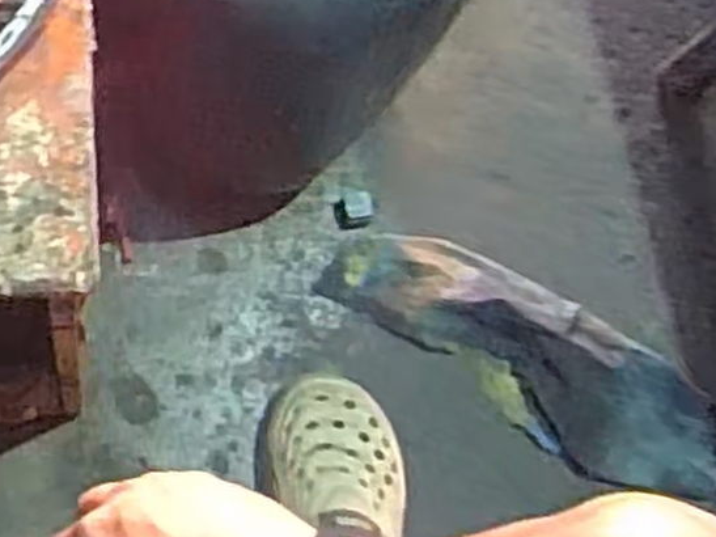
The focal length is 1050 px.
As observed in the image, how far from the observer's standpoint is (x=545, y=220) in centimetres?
120.5

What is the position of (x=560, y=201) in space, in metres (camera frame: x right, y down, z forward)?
(0.207, -0.077, 1.209)

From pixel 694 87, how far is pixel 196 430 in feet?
2.18

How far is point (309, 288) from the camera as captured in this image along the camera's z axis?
1088 mm

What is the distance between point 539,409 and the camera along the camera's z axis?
1.11m

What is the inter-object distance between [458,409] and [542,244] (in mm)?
212

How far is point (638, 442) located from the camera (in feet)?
3.63

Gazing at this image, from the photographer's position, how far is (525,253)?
1195mm

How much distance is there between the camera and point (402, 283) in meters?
1.09

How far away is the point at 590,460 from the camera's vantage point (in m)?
1.10

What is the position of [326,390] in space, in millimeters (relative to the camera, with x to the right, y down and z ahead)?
(-36, 111, 1006)

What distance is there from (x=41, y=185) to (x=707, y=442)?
2.576ft

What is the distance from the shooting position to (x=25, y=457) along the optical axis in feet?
3.20

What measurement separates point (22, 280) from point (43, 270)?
0.01m

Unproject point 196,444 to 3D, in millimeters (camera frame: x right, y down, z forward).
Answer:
(-159, 168, 1018)

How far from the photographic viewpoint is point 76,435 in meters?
0.99

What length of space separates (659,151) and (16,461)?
768 mm

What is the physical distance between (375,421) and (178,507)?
54.0 centimetres
